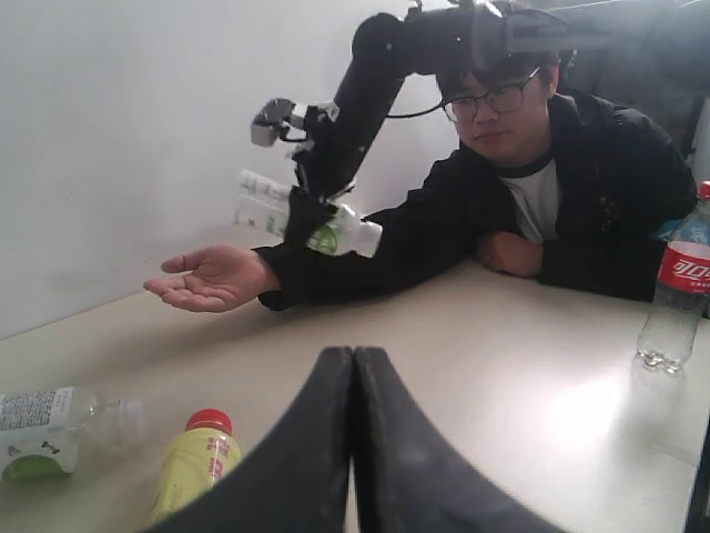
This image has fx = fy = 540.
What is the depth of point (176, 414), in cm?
56.0
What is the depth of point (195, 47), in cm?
76.5
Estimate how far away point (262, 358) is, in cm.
66.3
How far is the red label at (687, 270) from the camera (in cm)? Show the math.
Physical span ≈ 4.2 cm
Edges: (681, 290), (692, 256)
Span in pixels = √((692 - 681)² + (290 - 256)²) = 36 px
Distance = focal length × physical span / span in pixels = 540 × 4.2 / 36 = 63.0 cm
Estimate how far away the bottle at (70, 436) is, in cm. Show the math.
Physical span ≈ 7.0 cm
Edges: (65, 387), (74, 470)
Span in pixels = √((74 - 65)² + (470 - 387)²) = 83 px
Distance = focal length × physical span / span in pixels = 540 × 7.0 / 83 = 45.5 cm
